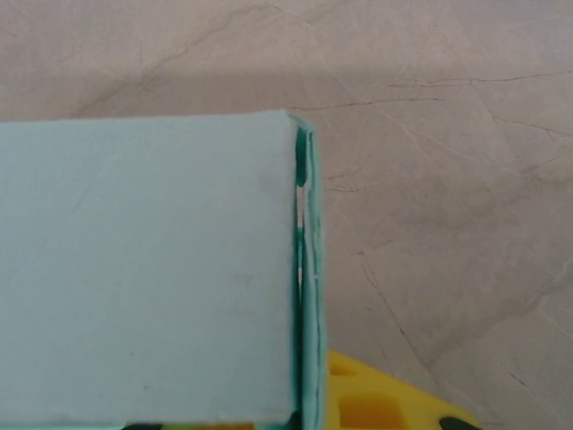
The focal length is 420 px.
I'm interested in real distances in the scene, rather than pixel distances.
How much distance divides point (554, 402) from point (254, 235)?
112 millimetres

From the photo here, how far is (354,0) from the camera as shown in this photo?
18.1 cm

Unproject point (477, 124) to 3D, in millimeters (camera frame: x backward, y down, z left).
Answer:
(-149, -33, -68)

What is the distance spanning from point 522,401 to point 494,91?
10.4 centimetres

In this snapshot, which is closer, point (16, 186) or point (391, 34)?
point (16, 186)

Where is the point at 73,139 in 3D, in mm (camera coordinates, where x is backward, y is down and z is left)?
(-68, -12, 35)

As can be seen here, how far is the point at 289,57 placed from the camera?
18.2 cm

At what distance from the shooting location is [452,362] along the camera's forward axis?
12.8 centimetres

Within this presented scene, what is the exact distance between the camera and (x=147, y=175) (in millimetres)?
64

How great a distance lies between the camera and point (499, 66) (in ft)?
0.501

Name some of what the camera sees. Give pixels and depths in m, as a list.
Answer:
- box (126, 267): 0.059 m

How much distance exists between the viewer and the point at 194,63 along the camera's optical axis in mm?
197

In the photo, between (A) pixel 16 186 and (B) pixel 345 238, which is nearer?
(A) pixel 16 186

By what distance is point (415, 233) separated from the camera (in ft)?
0.470

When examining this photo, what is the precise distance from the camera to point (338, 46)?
0.579 ft

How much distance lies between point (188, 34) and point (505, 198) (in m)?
0.161

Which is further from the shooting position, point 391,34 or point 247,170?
point 391,34
